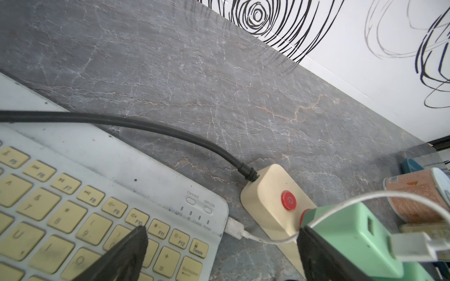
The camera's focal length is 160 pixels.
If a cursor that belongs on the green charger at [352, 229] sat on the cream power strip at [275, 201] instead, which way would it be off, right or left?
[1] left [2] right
1
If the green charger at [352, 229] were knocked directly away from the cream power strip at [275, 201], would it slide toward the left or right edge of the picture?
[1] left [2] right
2
